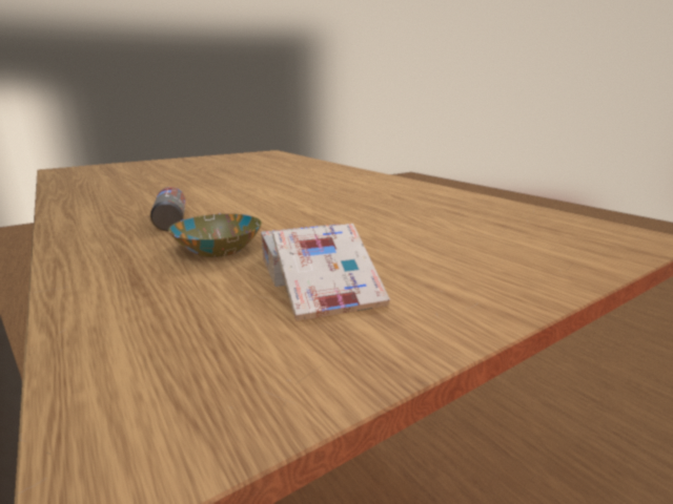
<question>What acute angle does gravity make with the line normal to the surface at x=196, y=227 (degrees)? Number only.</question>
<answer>52</answer>
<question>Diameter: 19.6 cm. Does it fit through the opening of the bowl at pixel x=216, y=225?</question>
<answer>Nope.</answer>
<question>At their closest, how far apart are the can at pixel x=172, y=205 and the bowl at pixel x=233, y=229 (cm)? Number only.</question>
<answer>6.3</answer>
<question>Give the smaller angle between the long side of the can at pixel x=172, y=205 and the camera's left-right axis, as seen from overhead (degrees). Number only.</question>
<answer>73</answer>
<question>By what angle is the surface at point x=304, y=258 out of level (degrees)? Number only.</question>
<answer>24</answer>
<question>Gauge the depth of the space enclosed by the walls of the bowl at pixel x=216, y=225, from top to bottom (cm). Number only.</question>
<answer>3.6</answer>
